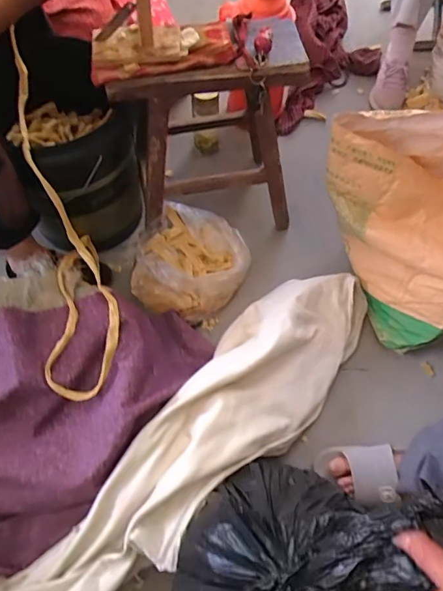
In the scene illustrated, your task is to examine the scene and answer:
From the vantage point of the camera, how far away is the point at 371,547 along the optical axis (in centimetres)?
38.9

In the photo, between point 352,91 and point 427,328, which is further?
point 352,91

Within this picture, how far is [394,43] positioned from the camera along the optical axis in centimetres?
124.2

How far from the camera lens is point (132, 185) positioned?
0.988m

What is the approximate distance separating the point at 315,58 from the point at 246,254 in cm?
75.8

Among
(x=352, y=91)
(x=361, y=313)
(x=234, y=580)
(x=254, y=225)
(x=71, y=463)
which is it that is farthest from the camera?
(x=352, y=91)

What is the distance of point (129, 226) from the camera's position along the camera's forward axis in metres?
1.090

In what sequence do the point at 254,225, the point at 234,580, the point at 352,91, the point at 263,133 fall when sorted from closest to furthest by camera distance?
the point at 234,580
the point at 263,133
the point at 254,225
the point at 352,91

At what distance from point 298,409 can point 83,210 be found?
1.997ft

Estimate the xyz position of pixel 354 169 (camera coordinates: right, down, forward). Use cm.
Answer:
(25.9, -24.6, 85.6)

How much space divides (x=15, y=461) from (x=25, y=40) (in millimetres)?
789

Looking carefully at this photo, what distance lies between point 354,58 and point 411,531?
4.828 ft

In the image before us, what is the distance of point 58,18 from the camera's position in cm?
99.5

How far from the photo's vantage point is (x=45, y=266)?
89.1 cm

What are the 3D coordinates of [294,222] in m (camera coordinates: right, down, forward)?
(0.192, -0.191, 1.152)

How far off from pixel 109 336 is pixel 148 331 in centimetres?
10.1

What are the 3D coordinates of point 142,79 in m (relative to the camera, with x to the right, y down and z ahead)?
(-0.133, -0.366, 0.746)

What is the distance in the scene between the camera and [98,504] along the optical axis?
2.483 feet

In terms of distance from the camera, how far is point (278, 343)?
2.868 ft

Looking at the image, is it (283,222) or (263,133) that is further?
(283,222)

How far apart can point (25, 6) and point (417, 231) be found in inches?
30.25

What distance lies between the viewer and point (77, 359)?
802mm

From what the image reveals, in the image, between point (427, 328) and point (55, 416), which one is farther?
point (427, 328)
